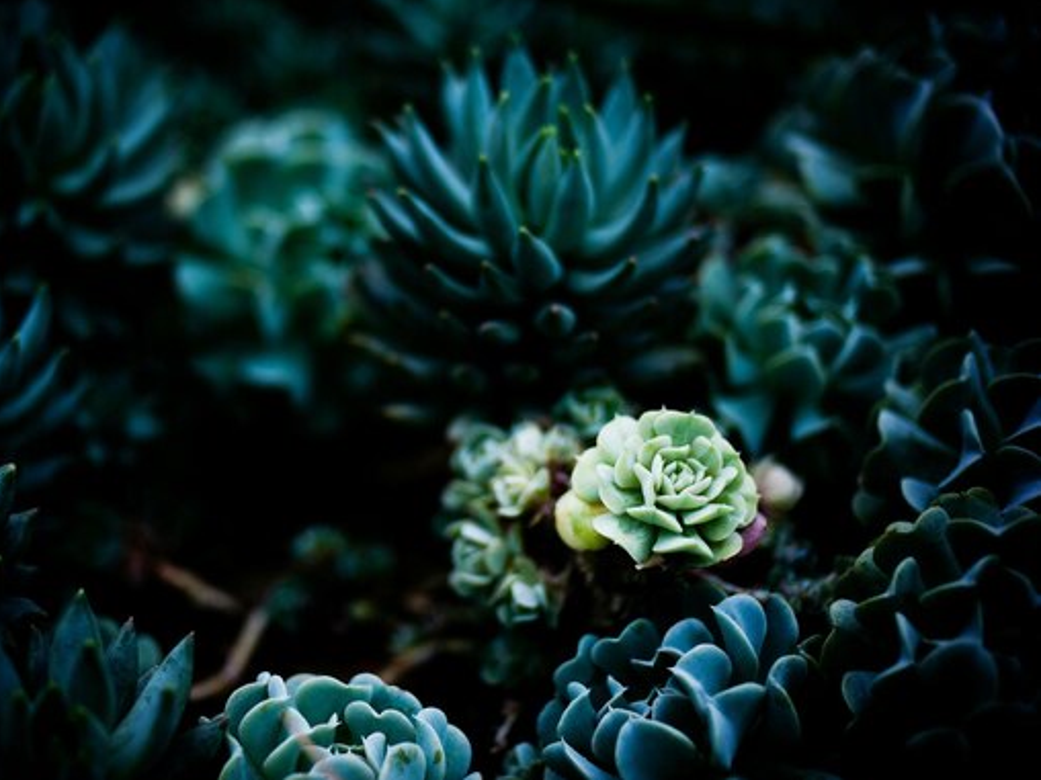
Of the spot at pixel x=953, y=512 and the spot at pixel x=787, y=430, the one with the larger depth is the spot at pixel x=787, y=430.
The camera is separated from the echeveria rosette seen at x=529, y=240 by 54 centimetres.
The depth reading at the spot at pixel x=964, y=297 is 59 centimetres.
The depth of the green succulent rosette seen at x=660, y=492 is 49 centimetres.
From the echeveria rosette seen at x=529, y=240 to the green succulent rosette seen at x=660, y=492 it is 11 centimetres.
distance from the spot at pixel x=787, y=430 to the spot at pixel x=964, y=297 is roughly 9 centimetres
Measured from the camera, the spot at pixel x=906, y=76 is 60 centimetres away.
